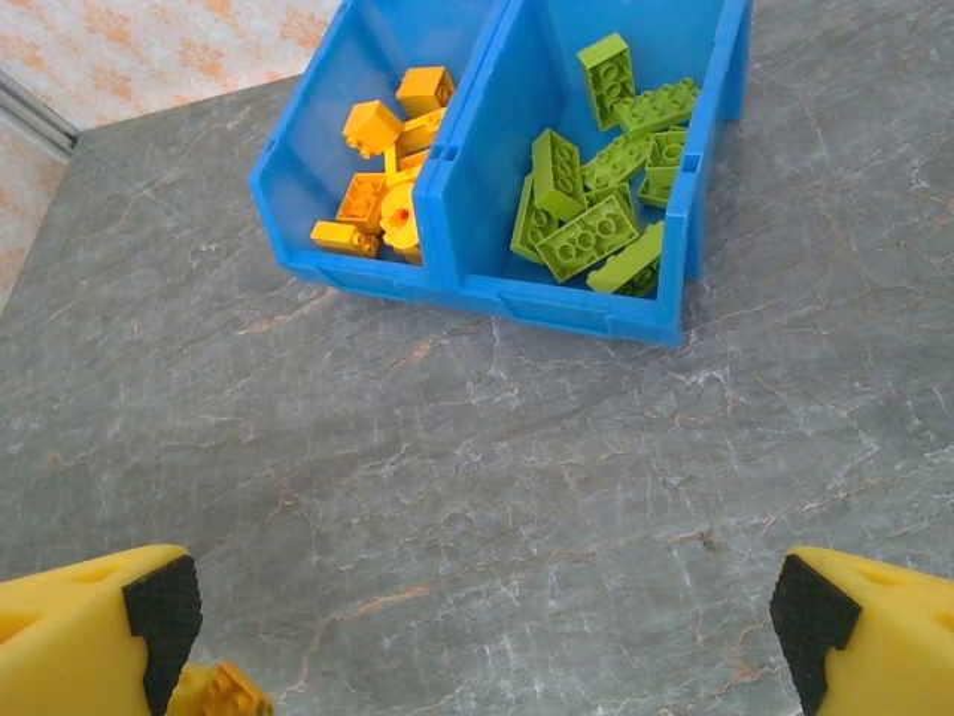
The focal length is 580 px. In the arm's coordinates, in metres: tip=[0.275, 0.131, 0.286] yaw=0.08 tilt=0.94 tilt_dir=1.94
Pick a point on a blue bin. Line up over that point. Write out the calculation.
Blue bin: pixel (492, 291)
Where the gripper would land: (658, 607)
Gap right in the image: about -0.075 m
Gap up in the image: about 0.187 m
Image right, in the arm's axes = (cos(yaw), sin(yaw)) = (cos(0.08), sin(0.08)) = (0.997, 0.080)
Image up, in the arm's axes = (-sin(yaw), cos(yaw)) = (-0.080, 0.997)
Move = gap right * image right + gap up * image up = -0.075 * (0.997, 0.080) + 0.187 * (-0.080, 0.997) = (-0.090, 0.180) m
Goal = tip + move = (0.275, 0.131) + (-0.090, 0.180) = (0.185, 0.311) m
Distance to move = sqrt((-0.090)^2 + 0.180^2) = 0.201 m
Already lined up (within 0.02 m)? 0.201 >= 0.02, so no
